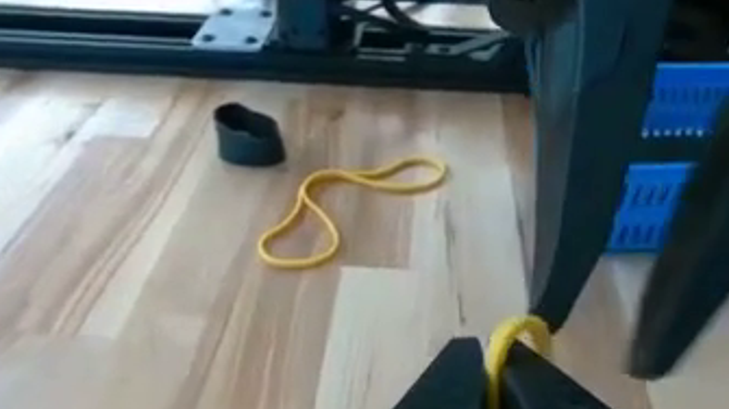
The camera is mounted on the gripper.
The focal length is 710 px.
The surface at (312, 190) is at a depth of 39.7 centimetres.
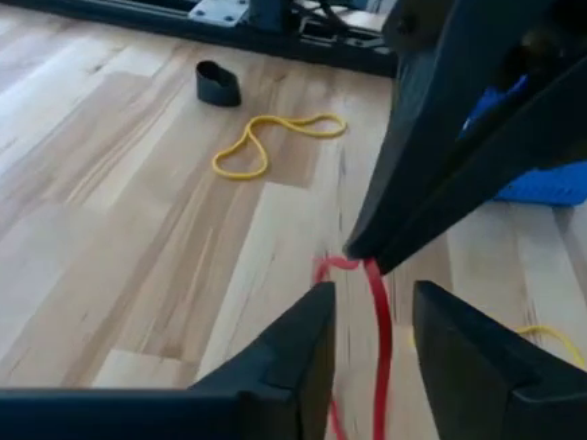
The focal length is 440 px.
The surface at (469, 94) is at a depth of 9.7 centimetres.
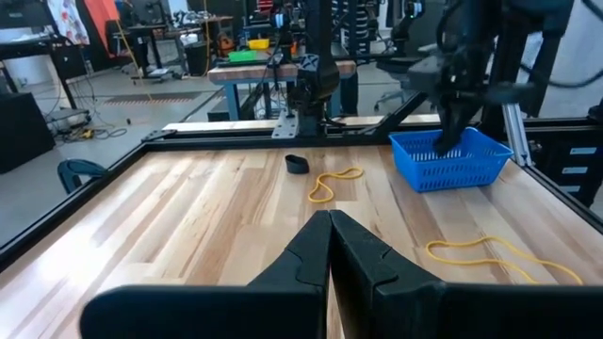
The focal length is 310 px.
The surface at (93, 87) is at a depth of 496.0 centimetres.
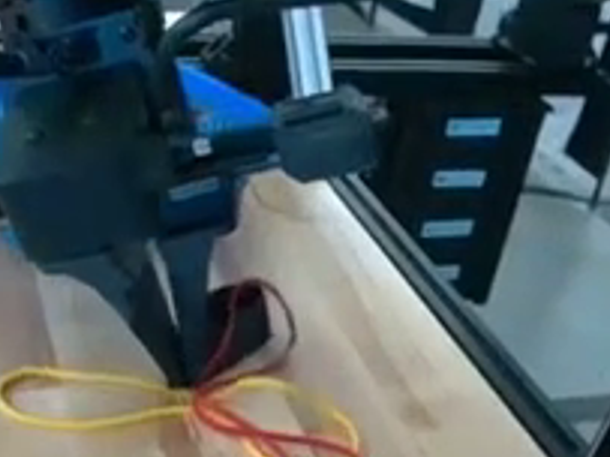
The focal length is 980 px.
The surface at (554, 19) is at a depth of 76.4 centimetres.
